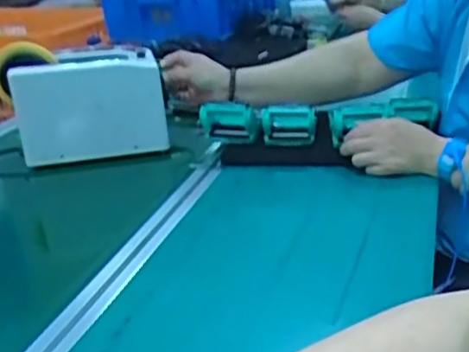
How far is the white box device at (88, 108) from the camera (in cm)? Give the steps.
Opposite edges: (15, 114), (163, 95)
Physical size ≈ 23.5 cm
Size in pixels = √((163 - 15)² + (114 - 95)²) = 149 px
Focal length ≈ 640 px
Distance = focal length × physical size / size in pixels = 640 × 23.5 / 149 = 100.9 cm
